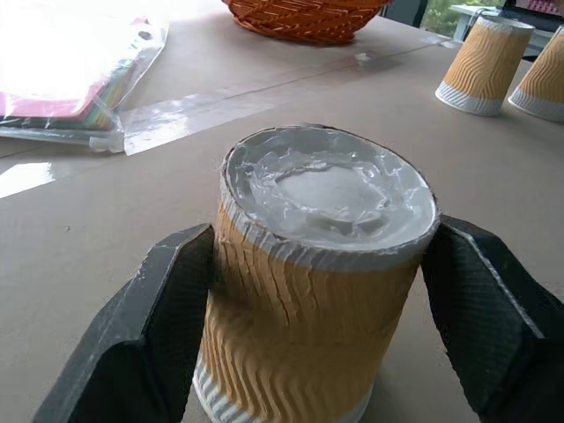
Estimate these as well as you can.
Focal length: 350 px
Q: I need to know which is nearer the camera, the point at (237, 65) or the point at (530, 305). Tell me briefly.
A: The point at (530, 305), I think.
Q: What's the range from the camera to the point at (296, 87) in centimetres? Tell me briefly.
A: Approximately 34.0 cm.
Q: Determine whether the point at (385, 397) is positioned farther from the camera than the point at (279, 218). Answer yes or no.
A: yes
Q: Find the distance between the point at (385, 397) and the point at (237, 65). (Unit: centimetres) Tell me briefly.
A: About 34.5 cm, straight-line.
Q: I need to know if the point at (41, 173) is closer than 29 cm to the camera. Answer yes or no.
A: yes
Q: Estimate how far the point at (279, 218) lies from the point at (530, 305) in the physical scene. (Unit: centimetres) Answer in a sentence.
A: I get 5.0 cm.
